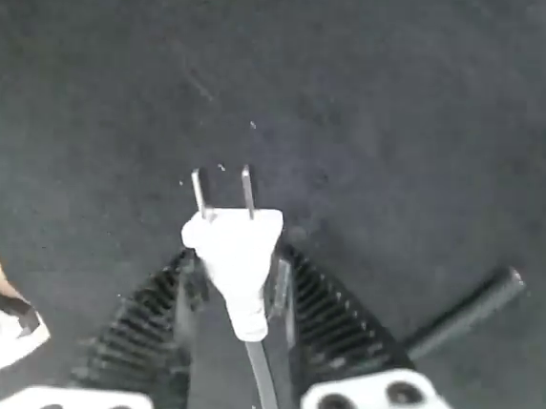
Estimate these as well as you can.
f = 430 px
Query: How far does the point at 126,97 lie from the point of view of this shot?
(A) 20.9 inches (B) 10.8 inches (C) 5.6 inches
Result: C
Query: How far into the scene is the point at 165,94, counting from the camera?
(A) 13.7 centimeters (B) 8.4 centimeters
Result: A
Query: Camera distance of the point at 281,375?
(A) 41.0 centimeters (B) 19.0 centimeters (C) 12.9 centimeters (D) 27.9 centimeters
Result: B
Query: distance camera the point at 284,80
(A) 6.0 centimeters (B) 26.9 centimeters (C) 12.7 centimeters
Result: C
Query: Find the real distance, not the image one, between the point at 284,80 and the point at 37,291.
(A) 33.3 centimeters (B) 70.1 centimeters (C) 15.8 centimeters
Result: C
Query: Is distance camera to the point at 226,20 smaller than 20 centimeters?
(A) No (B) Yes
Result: B
